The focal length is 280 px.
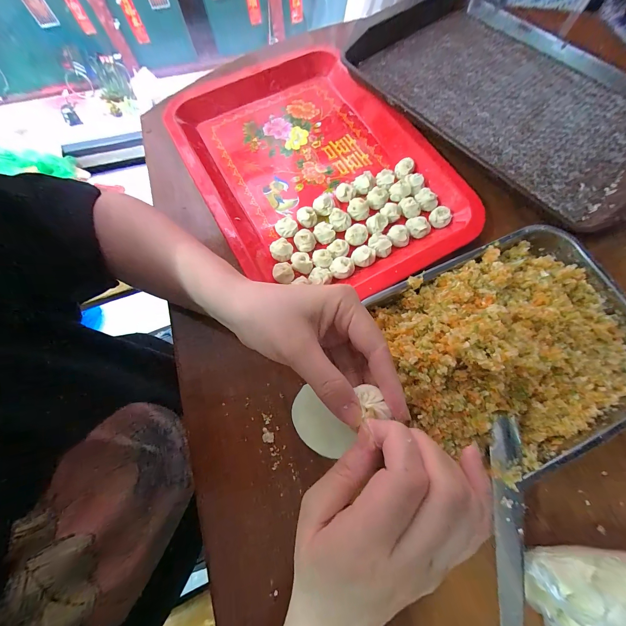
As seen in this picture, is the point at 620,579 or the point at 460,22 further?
the point at 460,22

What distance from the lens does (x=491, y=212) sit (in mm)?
322

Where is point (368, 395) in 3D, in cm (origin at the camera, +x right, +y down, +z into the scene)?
(3.5, 5.2, 17.6)

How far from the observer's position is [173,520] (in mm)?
294

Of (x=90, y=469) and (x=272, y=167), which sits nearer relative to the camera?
(x=90, y=469)

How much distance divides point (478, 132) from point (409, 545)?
0.439m

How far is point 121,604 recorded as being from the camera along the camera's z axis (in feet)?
0.704

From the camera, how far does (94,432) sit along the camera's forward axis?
22.4 centimetres

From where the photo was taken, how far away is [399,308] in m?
0.273

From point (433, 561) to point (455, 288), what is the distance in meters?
0.200

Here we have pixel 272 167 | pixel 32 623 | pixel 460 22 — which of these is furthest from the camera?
pixel 460 22

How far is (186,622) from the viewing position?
13.65 inches

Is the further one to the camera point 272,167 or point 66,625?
point 272,167

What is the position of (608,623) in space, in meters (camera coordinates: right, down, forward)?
(0.189, 0.198, 0.177)

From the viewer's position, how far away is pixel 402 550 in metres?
0.126

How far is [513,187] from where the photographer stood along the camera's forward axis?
315 mm

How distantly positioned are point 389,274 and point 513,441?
0.178 m

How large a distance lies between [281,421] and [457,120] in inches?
16.74

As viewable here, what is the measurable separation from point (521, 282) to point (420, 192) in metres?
0.149

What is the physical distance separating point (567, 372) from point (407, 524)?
0.218 metres

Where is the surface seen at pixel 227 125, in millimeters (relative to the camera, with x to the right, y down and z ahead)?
(-121, -266, 393)

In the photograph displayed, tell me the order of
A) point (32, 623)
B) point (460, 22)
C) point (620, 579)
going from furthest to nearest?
point (460, 22)
point (620, 579)
point (32, 623)

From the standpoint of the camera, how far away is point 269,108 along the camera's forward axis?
1.312ft
